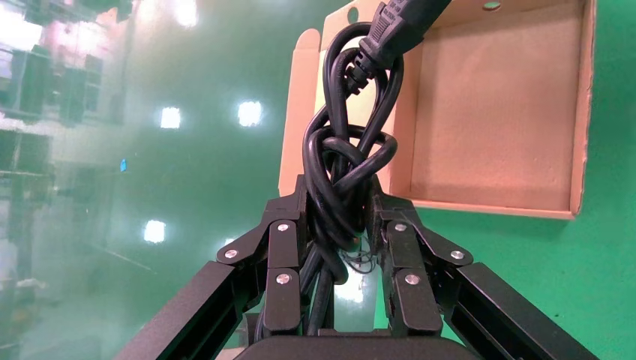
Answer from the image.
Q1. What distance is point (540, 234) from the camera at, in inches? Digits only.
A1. 13.5

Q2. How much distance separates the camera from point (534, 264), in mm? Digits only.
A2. 344

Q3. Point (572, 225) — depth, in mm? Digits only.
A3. 328

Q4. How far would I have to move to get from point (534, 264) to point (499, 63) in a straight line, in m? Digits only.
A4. 0.226

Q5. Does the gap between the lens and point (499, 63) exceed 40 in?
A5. Nope.

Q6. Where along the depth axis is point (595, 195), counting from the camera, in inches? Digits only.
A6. 12.7

